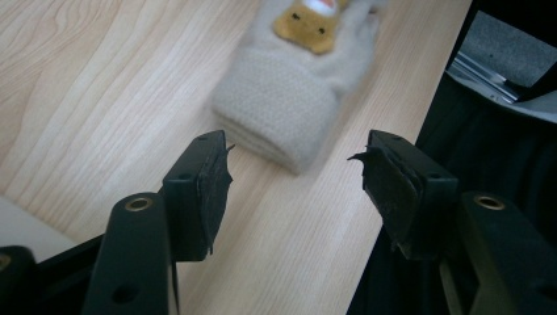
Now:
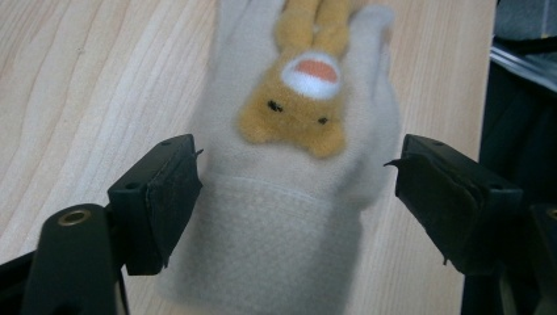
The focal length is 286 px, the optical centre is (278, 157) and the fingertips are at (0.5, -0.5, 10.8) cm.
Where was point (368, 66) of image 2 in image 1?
[357, 16]
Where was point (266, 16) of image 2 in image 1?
out of view
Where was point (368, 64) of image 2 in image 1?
[357, 15]
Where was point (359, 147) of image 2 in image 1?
[341, 54]
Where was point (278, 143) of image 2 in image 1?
[294, 41]
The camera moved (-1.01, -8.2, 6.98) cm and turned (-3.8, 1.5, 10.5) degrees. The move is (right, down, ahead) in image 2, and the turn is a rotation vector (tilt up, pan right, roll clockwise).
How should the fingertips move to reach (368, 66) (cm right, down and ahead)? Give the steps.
Same point in image 1: (357, 16)
Lens distortion: small
Without the rotation = (357, 16) rotated by (3.8, -1.5, -10.5) degrees = (322, -19)
Parallax in y = -19 - 66 = -85 px
Pixels from centre = -19 - 157 = -176 px
Depth = (focal length · move down - pixels from centre · move ahead) / parallax = (286 · (-8.2) - (-176) · 6.98) / (-85) = (-2345.2 - (-1228.48)) / (-85) = -1116.72 / (-85) = 13.1 cm
Right of the camera = (x - centre x) · depth / focal length = (368 - 278) · 13.1 / 286 = 4.1 cm
Down from the camera = (y - centre y) · depth / focal length = (66 - 157) · 13.1 / 286 = -4.2 cm
Offset = (right, down, depth) - fingertips = (4.1, -4.2, 13.1) - (0.5, -0.5, 10.8) = (3.6, -3.7, 2.3) cm
Between the fingers? no
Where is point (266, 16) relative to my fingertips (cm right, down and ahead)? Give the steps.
Same point in image 1: out of view, so can't triangulate
Estimated depth ≈ 14.4 cm
Right of the camera = (x - centre x) · depth / focal length = (266 - 278) · 14.4 / 286 = -0.6 cm
Down from the camera = (y - centre y) · depth / focal length = (16 - 157) · 14.4 / 286 = -7.1 cm
Offset = (right, down, depth) - fingertips = (-0.6, -7.1, 14.4) - (0.5, -0.5, 10.8) = (-1.1, -6.6, 3.6) cm
Between the fingers? no
